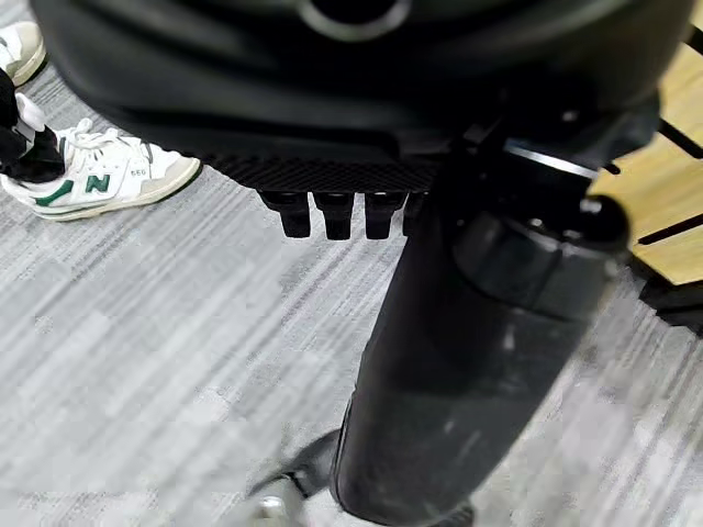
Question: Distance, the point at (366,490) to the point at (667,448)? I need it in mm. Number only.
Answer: 773

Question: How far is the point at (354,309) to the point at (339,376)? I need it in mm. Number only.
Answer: 119

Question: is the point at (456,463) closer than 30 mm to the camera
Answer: No.

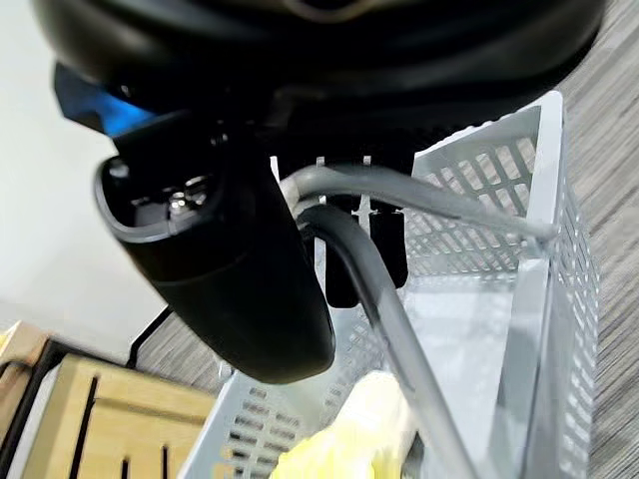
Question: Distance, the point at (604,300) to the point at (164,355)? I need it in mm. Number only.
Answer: 1502

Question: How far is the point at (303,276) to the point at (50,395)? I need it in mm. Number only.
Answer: 811

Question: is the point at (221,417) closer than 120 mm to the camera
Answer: No.

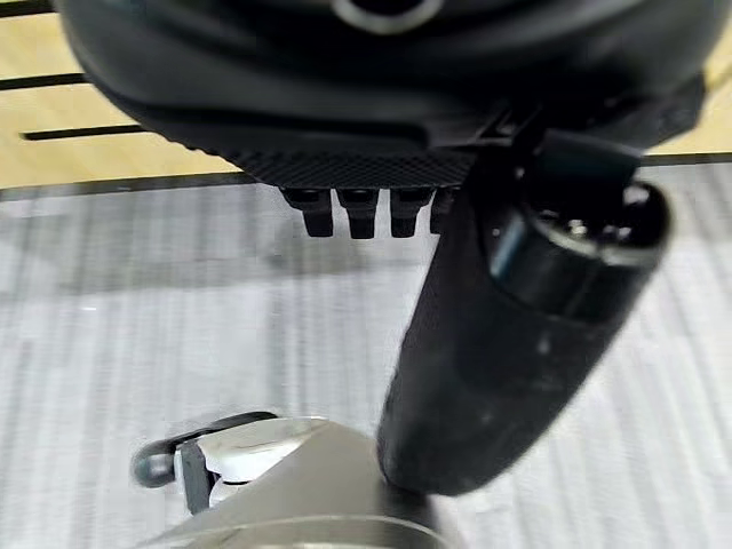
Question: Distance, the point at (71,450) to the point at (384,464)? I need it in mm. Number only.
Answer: 695

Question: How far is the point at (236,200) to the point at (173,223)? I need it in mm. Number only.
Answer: 123

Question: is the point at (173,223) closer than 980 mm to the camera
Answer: Yes.

